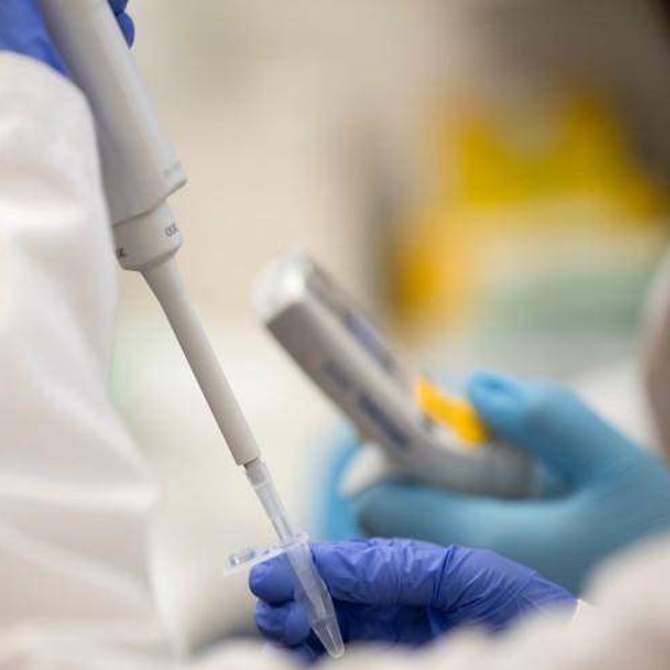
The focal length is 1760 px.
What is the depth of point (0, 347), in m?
0.443
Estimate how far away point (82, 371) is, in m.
0.460
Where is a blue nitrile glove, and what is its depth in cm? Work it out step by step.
Location: (402, 594)
Opposite edges: (258, 597), (563, 588)
Apparent span = √((563 - 258)² + (597 - 588)²) = 305 px
Physical span ≈ 9.8 cm
Depth = focal length · physical span / apparent span = 1760 · 9.8 / 305 = 56.6 cm
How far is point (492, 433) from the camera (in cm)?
78.3
